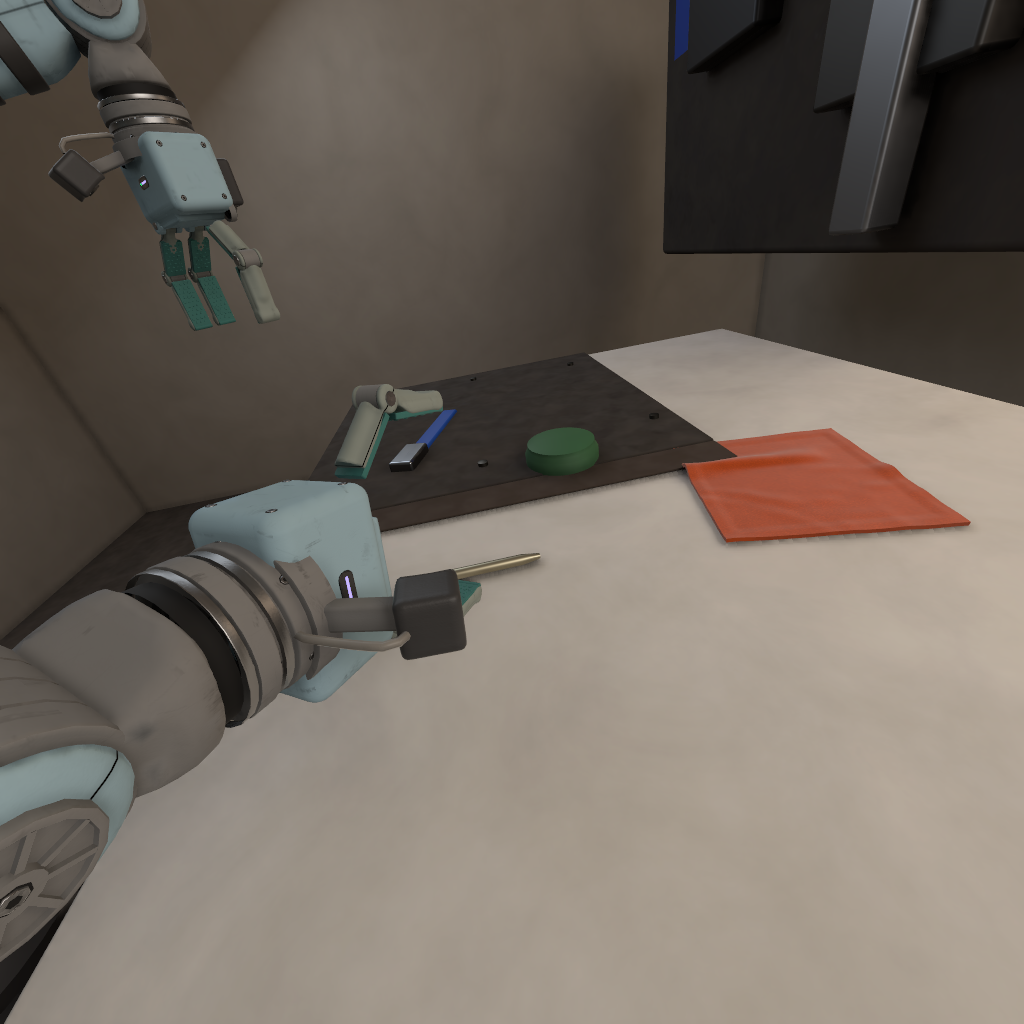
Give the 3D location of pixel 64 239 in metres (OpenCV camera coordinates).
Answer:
(-2.022, -1.231, 1.957)

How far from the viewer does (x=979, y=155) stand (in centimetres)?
74.2

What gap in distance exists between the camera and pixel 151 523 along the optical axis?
8.222 ft

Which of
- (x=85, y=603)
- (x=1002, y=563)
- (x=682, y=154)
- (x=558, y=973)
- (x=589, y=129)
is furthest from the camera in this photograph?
(x=589, y=129)

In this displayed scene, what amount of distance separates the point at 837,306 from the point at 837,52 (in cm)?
144.0

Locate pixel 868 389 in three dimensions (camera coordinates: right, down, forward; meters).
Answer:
(0.590, -0.203, 0.717)

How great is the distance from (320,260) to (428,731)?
96.56 inches

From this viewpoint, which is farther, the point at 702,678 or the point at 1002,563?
the point at 1002,563

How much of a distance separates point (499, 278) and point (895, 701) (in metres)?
2.43

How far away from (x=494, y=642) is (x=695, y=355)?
0.94m

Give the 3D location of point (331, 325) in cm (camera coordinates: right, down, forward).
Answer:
(-95.1, -98.3, 228.2)

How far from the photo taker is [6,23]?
303mm

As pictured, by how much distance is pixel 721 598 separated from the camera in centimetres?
38.6

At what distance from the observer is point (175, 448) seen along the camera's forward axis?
8.154 feet

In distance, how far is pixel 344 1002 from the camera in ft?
0.68

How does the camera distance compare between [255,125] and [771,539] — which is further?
[255,125]

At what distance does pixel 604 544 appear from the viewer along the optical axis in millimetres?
477

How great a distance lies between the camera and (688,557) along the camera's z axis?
43.8cm

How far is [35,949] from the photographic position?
29.0cm

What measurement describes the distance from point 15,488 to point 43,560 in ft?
1.12

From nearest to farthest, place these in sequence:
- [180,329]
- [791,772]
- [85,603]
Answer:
[85,603], [791,772], [180,329]

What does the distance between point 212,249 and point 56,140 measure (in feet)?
2.01

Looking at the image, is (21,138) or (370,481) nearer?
(370,481)
